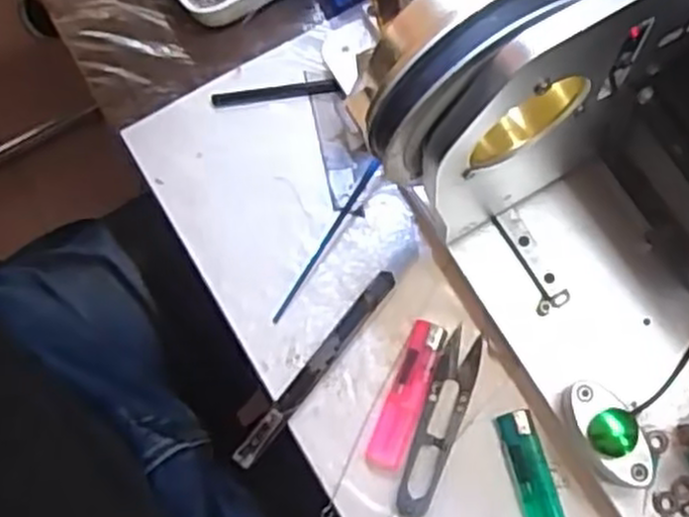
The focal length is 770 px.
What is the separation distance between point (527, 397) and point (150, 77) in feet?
1.000

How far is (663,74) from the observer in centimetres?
33.6

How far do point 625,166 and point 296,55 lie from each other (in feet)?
0.723

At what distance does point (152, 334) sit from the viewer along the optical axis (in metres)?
0.587

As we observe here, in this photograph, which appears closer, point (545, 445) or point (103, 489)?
point (545, 445)

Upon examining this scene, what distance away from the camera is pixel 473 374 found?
434 mm

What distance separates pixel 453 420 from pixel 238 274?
150 millimetres

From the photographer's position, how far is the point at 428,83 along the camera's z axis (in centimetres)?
27.6

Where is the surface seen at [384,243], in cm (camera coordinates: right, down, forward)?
(2.6, -1.0, 46.1)

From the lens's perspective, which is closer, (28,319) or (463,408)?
(463,408)

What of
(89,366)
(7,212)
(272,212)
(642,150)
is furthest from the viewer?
(7,212)

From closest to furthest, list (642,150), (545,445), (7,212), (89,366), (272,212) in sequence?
(642,150) → (545,445) → (272,212) → (89,366) → (7,212)

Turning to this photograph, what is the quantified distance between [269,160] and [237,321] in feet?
0.332

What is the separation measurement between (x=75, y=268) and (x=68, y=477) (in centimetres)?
17.0

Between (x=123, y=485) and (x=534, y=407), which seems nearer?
(x=534, y=407)

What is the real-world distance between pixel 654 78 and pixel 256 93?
25.4cm

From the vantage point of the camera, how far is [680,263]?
0.419 metres

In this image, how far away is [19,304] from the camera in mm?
573

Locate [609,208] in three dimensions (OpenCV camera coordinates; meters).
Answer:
(0.155, -0.029, 0.431)

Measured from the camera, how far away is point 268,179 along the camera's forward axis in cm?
48.2

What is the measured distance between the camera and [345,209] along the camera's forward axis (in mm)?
467

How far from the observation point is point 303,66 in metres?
0.493

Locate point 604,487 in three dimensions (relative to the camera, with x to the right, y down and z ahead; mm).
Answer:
(137, 120, 396)
